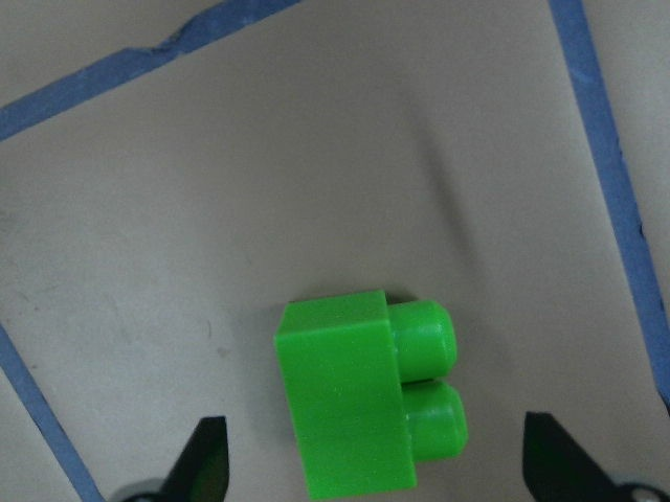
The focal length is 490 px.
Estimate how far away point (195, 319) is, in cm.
18.8
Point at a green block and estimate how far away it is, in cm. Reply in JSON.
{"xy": [354, 352], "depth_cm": 15.5}
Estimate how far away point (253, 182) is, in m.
0.174
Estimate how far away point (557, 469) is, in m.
0.123
